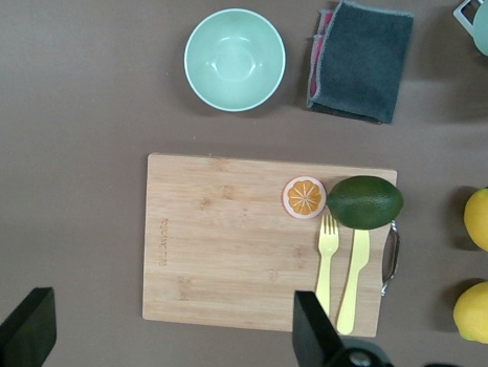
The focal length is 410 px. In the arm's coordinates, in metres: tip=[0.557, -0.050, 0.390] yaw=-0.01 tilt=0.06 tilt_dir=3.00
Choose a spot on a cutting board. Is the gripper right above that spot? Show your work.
Cutting board: at (228, 258)
Spot straight below the gripper: (211, 167)
Offset right in the picture: about 0.022 m
Offset up in the picture: about -0.126 m
Picture right, in the arm's axes = (cos(yaw), sin(yaw)) = (cos(-0.01), sin(-0.01)) = (1.000, -0.010)
Picture up, in the arm's axes = (-sin(yaw), cos(yaw)) = (0.010, 1.000)
Move = offset right * picture right + offset up * picture up = 0.022 * (1.000, -0.010) + (-0.126) * (0.010, 1.000) = (0.021, -0.126) m
Target = tip + move = (0.557, -0.050) + (0.021, -0.126) = (0.578, -0.176) m
Distance to move = sqrt(0.021^2 + (-0.126)^2) = 0.128 m
Lined up (within 0.02 m)? 0.128 >= 0.02, so no
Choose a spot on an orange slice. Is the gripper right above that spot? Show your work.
Orange slice: at (303, 197)
Spot straight below the gripper: (211, 167)
Offset right in the picture: about 0.119 m
Offset up in the picture: about -0.040 m
Picture right, in the arm's axes = (cos(yaw), sin(yaw)) = (cos(-0.01), sin(-0.01)) = (1.000, -0.010)
Picture up, in the arm's axes = (-sin(yaw), cos(yaw)) = (0.010, 1.000)
Move = offset right * picture right + offset up * picture up = 0.119 * (1.000, -0.010) + (-0.040) * (0.010, 1.000) = (0.119, -0.041) m
Target = tip + move = (0.557, -0.050) + (0.119, -0.041) = (0.676, -0.091) m
Distance to move = sqrt(0.119^2 + (-0.041)^2) = 0.126 m
Lined up (within 0.02 m)? 0.126 >= 0.02, so no
